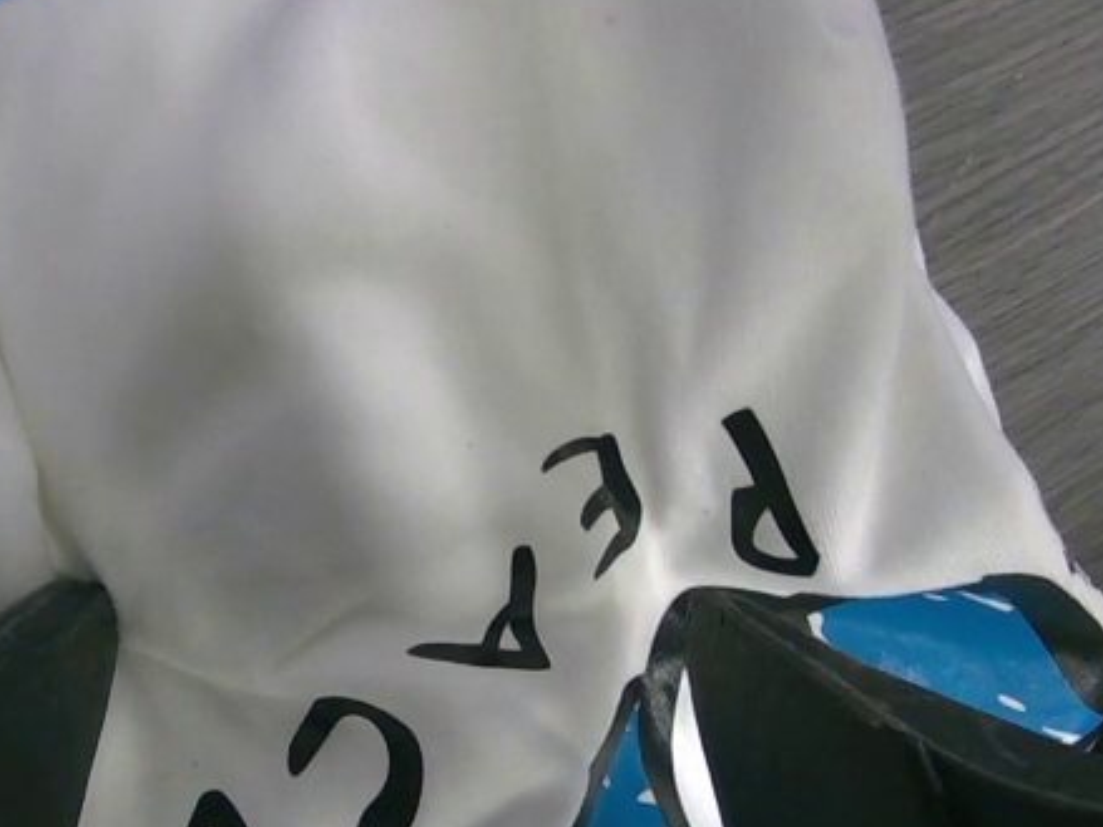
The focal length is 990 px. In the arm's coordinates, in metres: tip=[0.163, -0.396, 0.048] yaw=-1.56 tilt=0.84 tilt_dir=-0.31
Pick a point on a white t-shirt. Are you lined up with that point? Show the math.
White t-shirt: pixel (332, 212)
Spot straight below the gripper: (400, 616)
Offset right in the image ≈ -0.015 m
Offset up in the image ≈ 0.055 m
Image right, in the arm's axes = (cos(yaw), sin(yaw)) = (cos(-1.56), sin(-1.56)) = (0.011, -1.000)
Image up, in the arm's axes = (-sin(yaw), cos(yaw)) = (1.000, 0.011)
Move = offset right · image right + offset up · image up = -0.015 · (0.011, -1.000) + 0.055 · (1.000, 0.011) = (0.055, 0.016) m
Goal = tip + move = (0.163, -0.396) + (0.055, 0.016) = (0.218, -0.380) m
Length of the move = √(0.055² + 0.016²) = 0.057 m
Lined up (within 0.02 m)? 0.057 ≥ 0.02, so no
